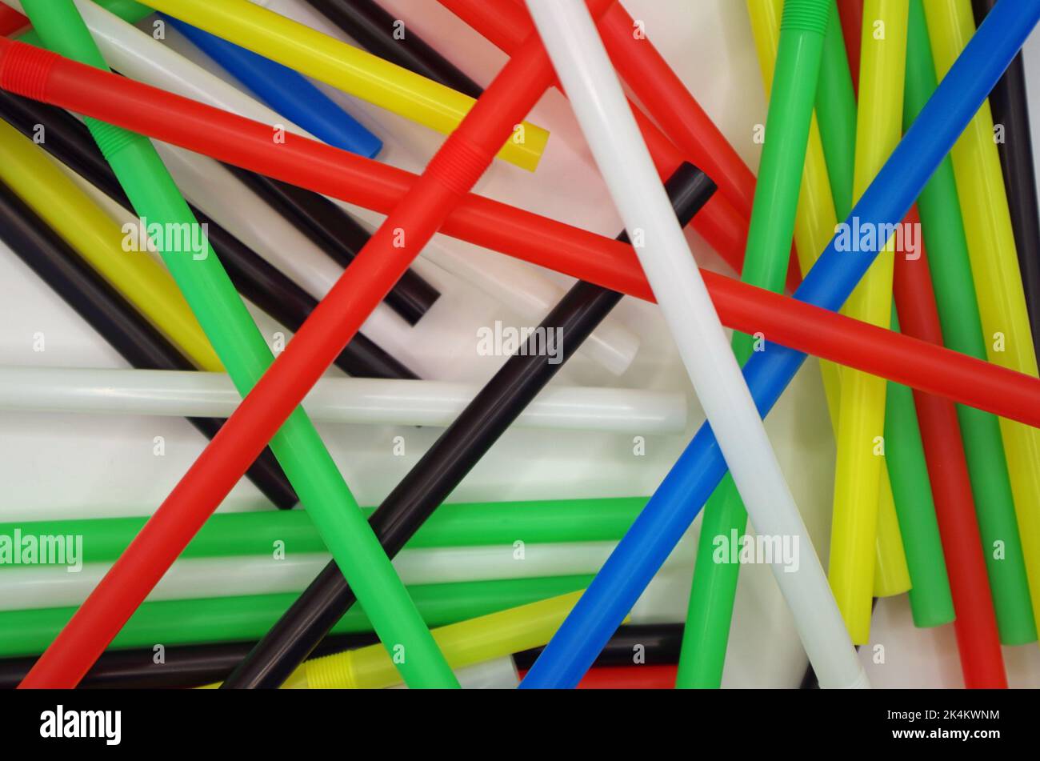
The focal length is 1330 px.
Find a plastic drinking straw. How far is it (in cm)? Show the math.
Pixel: (450, 459)
Opposite edges: (250, 684), (703, 177)
Span in the image = sqrt((703 - 250)^2 + (684 - 177)^2) = 680 px
True span ≈ 9.3 cm
Depth = focal length * true span / span in the image = 1330 * 9.3 / 680 = 18.2 cm
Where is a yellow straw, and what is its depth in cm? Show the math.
Pixel: (450, 643)
Opposite edges: (285, 685), (581, 596)
Span in the image = sqrt((581 - 285)^2 + (685 - 596)^2) = 309 px
True span ≈ 4.2 cm
Depth = focal length * true span / span in the image = 1330 * 4.2 / 309 = 18.1 cm
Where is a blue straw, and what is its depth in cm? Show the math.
Pixel: (286, 93)
Opposite edges: (162, 14), (378, 153)
Span in the image = sqrt((378 - 162)^2 + (153 - 14)^2) = 257 px
True span ≈ 3.7 cm
Depth = focal length * true span / span in the image = 1330 * 3.7 / 257 = 19.1 cm
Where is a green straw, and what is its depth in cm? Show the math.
Pixel: (916, 511)
Opposite edges: (894, 312), (935, 624)
Span in the image = sqrt((935 - 894)^2 + (624 - 312)^2) = 315 px
True span ≈ 4.5 cm
Depth = focal length * true span / span in the image = 1330 * 4.5 / 315 = 19.0 cm
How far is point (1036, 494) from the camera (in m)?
0.19
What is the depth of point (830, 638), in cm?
17.2
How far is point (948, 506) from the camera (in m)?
0.19
